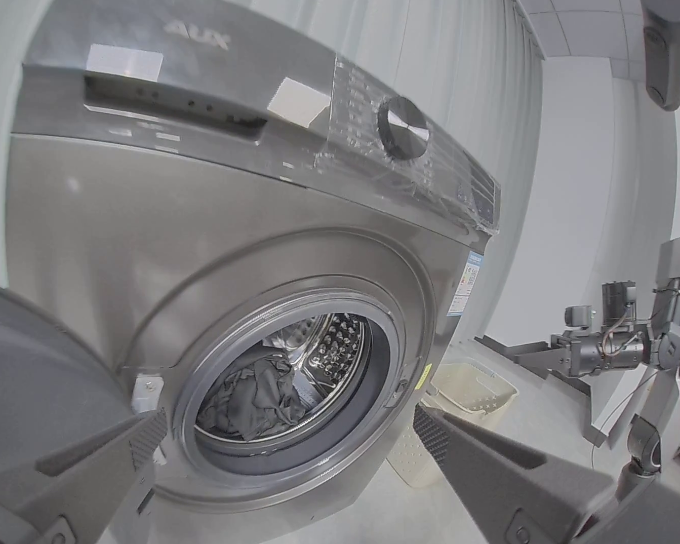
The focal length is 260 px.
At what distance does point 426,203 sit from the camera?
291mm

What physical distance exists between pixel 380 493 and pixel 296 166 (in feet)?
2.95

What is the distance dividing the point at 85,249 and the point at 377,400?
1.424ft

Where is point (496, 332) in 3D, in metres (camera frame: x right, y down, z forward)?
(1.522, 0.555, 2.385)

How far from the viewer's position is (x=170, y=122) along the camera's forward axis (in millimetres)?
128

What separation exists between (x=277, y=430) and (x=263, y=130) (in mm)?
464

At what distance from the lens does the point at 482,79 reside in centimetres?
124.2

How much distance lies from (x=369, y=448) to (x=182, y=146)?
562mm

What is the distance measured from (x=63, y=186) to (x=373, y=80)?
25.7cm

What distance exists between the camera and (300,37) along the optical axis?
16.0 cm

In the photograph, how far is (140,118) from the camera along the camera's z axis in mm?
115

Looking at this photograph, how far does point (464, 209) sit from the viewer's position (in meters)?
0.34

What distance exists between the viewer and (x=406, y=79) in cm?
90.5

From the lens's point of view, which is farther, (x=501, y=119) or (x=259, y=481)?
(x=501, y=119)

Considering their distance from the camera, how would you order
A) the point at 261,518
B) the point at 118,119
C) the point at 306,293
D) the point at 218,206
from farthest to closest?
the point at 261,518, the point at 306,293, the point at 218,206, the point at 118,119

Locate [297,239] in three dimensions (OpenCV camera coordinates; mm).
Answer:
(-35, -27, 218)

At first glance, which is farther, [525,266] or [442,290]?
[525,266]

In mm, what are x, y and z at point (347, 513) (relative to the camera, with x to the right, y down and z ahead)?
(53, 655, 566)

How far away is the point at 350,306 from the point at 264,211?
0.466 ft

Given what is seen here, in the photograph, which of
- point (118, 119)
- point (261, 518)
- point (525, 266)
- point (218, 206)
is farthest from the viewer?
point (525, 266)

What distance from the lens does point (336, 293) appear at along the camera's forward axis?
0.872 feet

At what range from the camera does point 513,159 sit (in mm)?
1748
